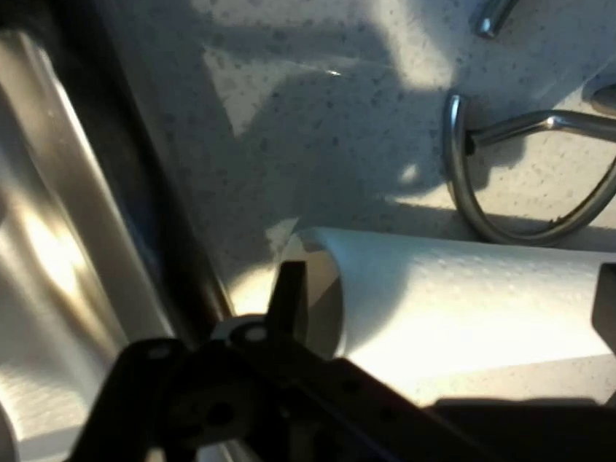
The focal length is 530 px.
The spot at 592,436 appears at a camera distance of 3 inches.
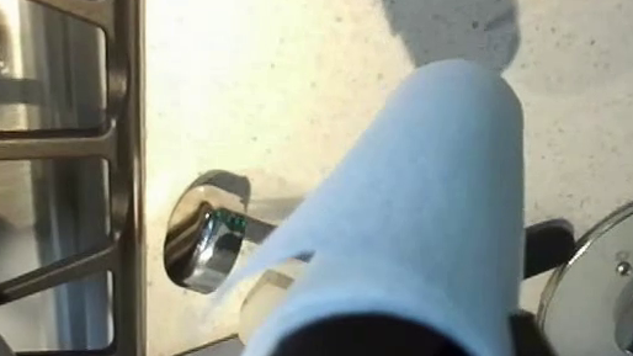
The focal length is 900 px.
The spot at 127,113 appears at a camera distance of 16 inches.
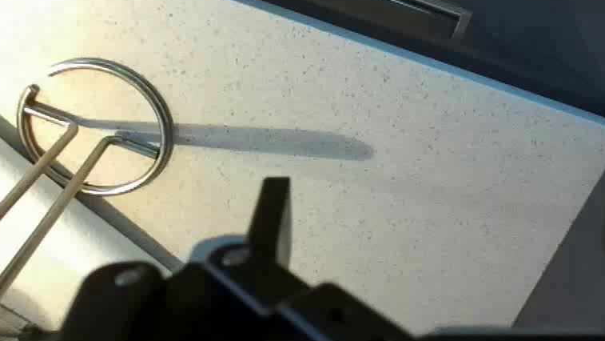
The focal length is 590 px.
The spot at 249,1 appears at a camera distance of 20 inches.
